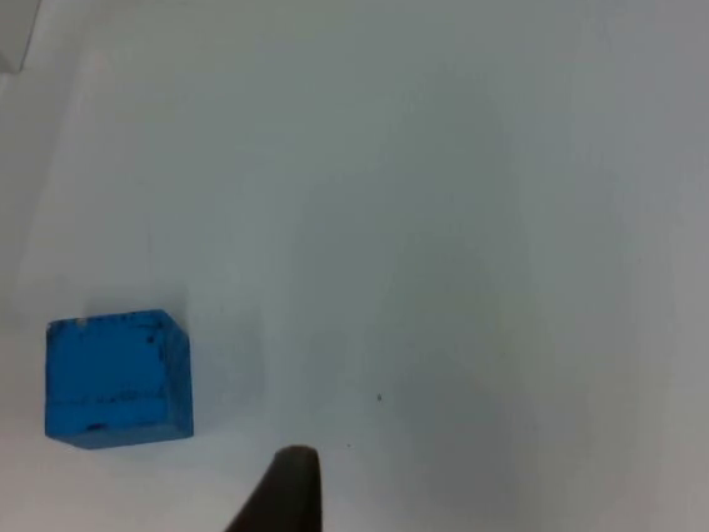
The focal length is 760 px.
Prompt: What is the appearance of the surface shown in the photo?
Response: A plain, pale grey-white surface.

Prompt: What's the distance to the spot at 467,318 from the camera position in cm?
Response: approx. 37.8cm

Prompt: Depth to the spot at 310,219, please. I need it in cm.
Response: approx. 39.7cm

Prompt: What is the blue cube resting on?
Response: The blue cube is resting on a pale, flat surface.

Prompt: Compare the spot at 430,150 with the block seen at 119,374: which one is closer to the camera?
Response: the block seen at 119,374

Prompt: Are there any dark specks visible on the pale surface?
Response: Yes, a few small dark specks are visible on the surface.

